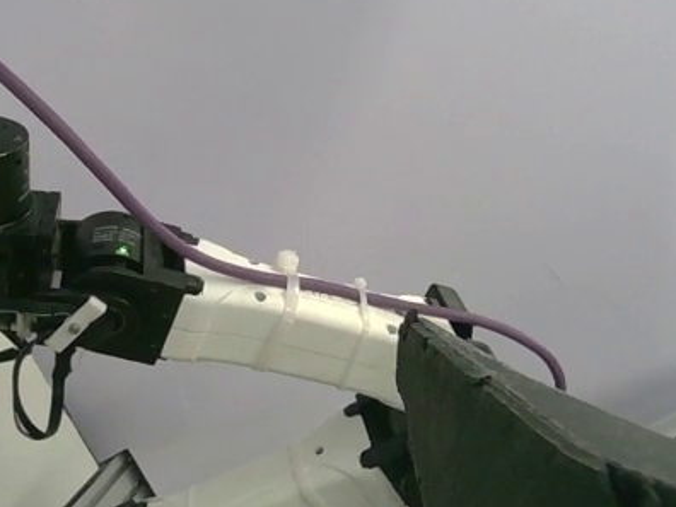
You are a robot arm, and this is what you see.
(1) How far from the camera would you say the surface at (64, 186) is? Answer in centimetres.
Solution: Roughly 83.3 centimetres from the viewpoint.
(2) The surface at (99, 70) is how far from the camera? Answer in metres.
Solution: Roughly 0.818 metres from the viewpoint.
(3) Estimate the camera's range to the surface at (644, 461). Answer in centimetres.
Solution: Roughly 8.2 centimetres.
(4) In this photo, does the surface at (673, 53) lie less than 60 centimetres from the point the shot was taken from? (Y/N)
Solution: N
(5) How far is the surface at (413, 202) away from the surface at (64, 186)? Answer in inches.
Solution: Somewhere around 15.8 inches.
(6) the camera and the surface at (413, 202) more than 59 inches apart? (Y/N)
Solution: N
